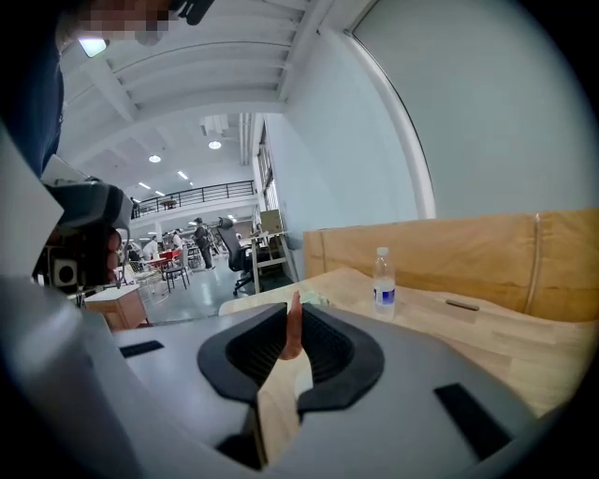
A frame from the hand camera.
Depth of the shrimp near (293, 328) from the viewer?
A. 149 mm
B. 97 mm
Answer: B
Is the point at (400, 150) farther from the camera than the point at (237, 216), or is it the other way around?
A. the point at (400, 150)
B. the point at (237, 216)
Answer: B
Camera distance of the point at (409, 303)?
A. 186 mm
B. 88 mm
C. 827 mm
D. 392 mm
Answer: D
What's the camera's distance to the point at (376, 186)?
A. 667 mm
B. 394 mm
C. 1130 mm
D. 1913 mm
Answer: A
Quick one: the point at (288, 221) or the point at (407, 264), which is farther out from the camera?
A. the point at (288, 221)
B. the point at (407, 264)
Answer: A
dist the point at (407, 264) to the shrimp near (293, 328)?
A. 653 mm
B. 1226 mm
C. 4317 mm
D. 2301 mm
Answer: A
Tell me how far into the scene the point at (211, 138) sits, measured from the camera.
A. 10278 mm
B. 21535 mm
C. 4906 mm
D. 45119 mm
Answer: C
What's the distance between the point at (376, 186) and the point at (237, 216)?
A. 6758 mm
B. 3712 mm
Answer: A
